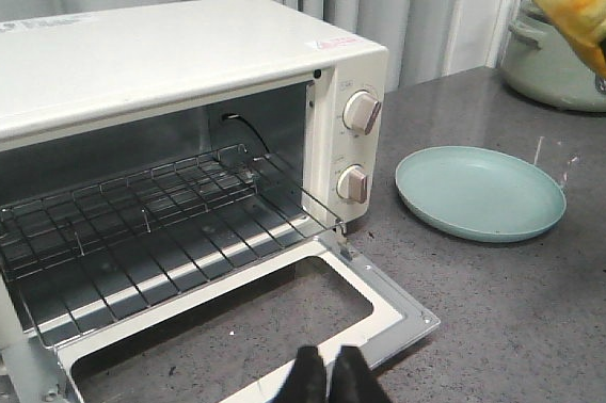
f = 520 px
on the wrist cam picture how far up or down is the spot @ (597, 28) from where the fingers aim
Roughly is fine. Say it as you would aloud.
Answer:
up three inches
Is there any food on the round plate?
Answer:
No, it's empty.
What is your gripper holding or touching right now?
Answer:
The black gripper at the bottom edge doesn't appear to be holding anything.
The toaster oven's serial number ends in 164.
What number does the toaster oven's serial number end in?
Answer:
The toaster oven's serial number ends in 164.
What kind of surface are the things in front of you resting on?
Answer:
A dark grey, speckled countertop.
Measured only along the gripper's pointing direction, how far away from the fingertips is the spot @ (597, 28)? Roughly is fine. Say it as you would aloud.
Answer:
eleven inches
